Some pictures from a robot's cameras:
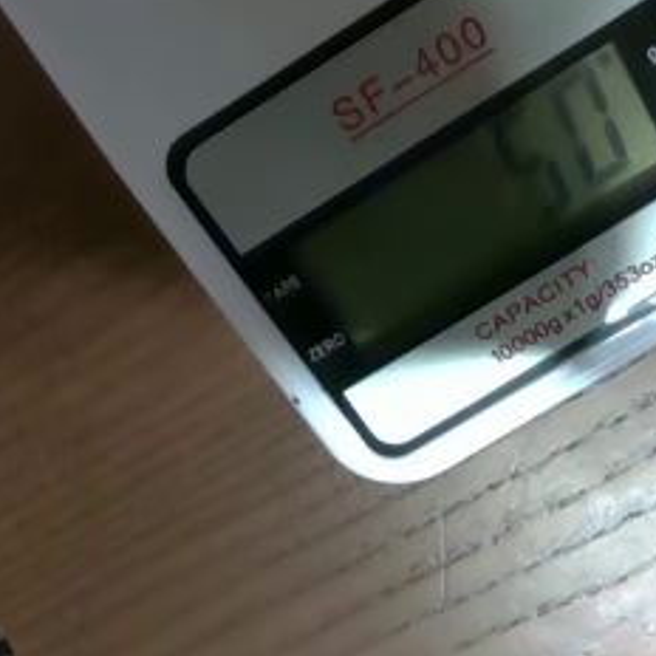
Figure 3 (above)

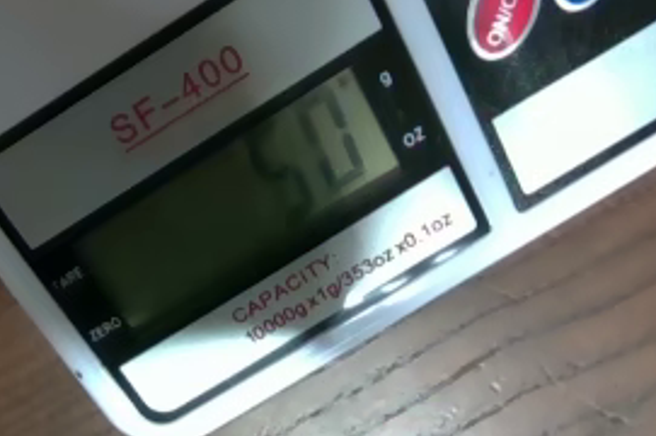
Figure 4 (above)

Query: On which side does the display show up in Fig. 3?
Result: Right
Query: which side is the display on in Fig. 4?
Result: Left
